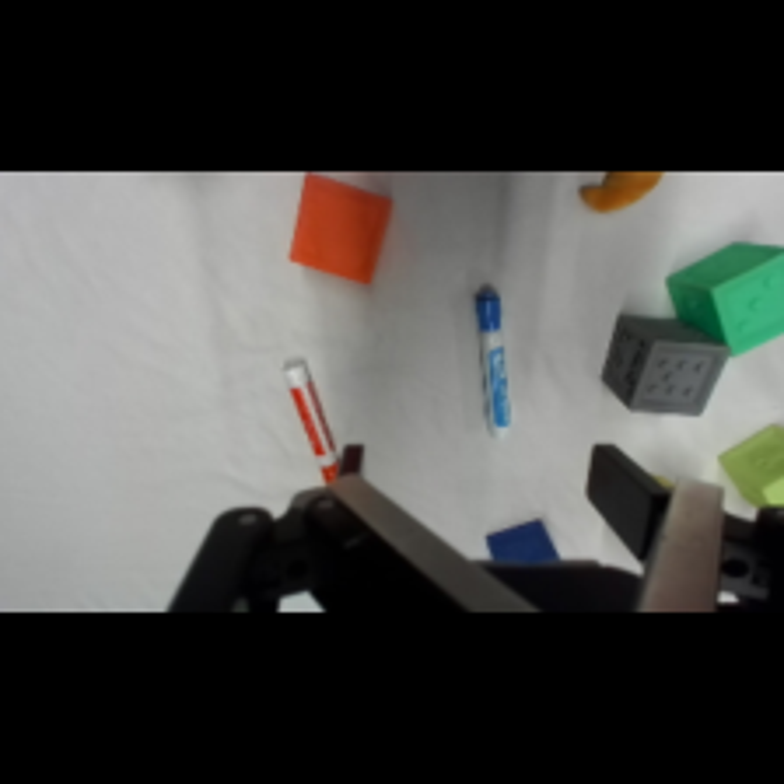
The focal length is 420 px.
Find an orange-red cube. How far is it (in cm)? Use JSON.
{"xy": [341, 229], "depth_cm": 26.2}
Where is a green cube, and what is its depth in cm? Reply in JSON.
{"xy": [733, 288], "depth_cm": 26.9}
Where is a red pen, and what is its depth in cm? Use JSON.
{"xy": [309, 418], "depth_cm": 35.5}
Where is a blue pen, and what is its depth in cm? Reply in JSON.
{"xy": [495, 358], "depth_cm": 33.3}
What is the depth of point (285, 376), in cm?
35.6
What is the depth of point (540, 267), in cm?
32.7
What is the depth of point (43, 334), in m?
0.34
